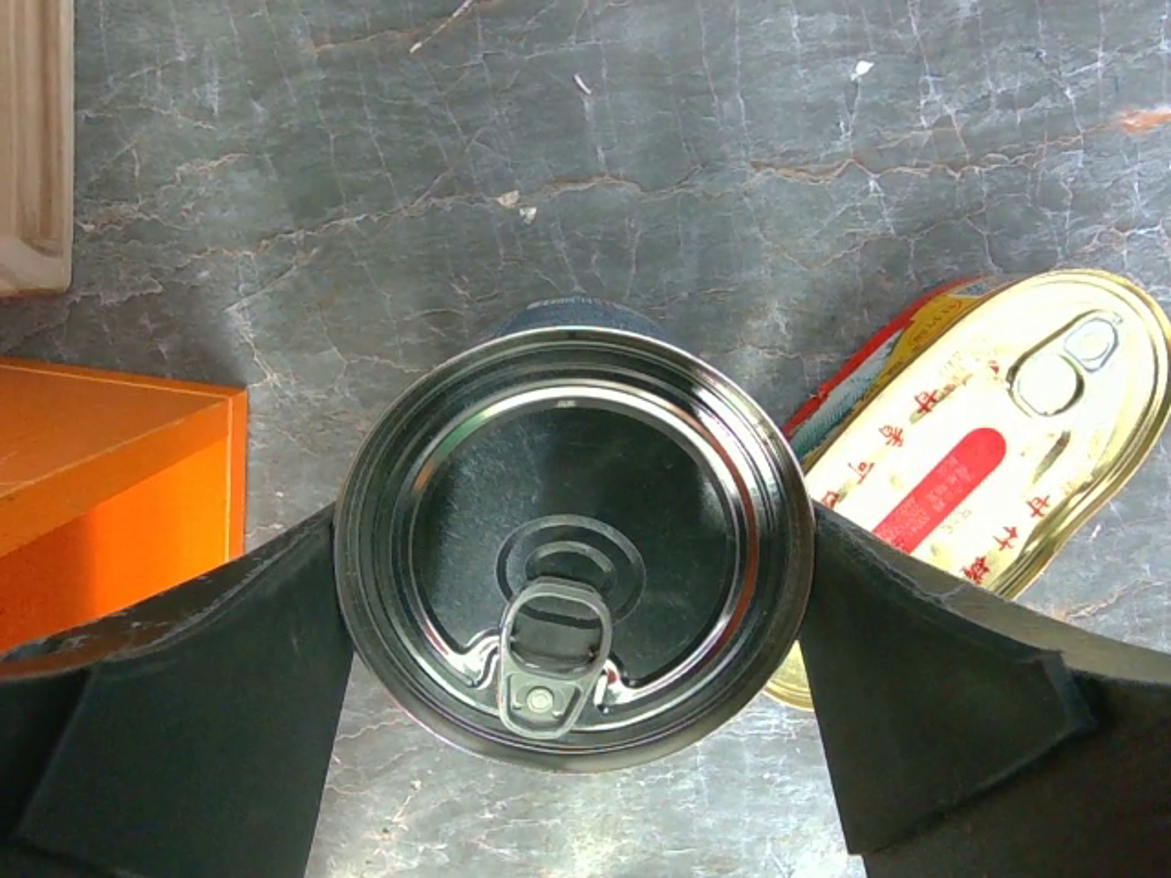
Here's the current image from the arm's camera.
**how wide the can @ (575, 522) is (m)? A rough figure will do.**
0.08 m

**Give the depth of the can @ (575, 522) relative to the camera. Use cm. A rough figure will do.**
About 12 cm from the camera.

